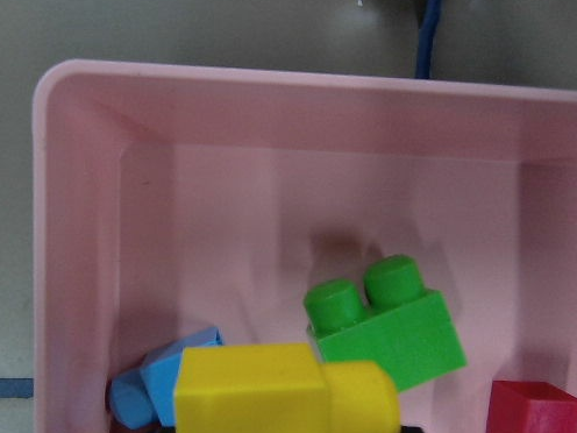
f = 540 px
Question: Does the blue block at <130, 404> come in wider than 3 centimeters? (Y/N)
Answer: N

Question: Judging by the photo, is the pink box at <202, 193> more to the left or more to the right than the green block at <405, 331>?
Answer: left

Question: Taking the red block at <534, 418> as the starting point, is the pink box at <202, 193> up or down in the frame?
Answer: up

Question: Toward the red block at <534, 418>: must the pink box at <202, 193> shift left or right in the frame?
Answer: right

